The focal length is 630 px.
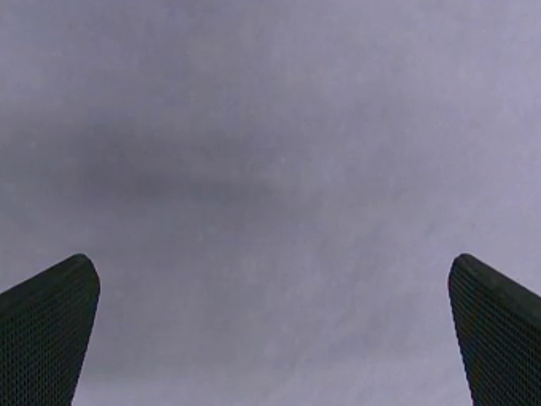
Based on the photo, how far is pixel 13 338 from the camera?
0.108 m

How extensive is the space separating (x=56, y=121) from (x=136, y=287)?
0.058 metres

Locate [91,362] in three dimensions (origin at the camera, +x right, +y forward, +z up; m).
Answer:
(-0.058, 0.207, -0.052)

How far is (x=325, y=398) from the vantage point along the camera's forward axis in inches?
9.20

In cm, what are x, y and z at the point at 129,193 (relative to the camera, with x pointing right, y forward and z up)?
(-4.3, 19.4, 0.3)

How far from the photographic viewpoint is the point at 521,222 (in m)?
0.232

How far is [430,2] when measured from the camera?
0.653 feet

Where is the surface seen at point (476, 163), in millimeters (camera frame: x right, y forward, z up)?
(74, 220, 14)

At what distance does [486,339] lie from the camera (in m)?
0.121

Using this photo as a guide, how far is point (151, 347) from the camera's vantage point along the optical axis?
0.691 ft

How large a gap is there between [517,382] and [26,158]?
0.145 meters

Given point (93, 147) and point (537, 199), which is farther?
point (537, 199)

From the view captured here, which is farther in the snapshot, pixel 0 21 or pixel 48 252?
pixel 48 252

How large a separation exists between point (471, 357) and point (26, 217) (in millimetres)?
132

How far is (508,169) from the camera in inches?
8.80

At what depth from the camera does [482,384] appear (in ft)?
0.408

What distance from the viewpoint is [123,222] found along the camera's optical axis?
0.643 feet

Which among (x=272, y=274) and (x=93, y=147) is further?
(x=272, y=274)

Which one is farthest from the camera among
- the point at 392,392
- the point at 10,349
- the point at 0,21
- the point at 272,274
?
the point at 392,392

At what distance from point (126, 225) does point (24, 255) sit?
0.103ft

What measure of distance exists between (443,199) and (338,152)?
4.5 centimetres

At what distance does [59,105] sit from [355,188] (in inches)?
3.84

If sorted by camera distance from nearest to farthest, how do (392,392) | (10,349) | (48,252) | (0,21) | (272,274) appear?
(10,349) → (0,21) → (48,252) → (272,274) → (392,392)
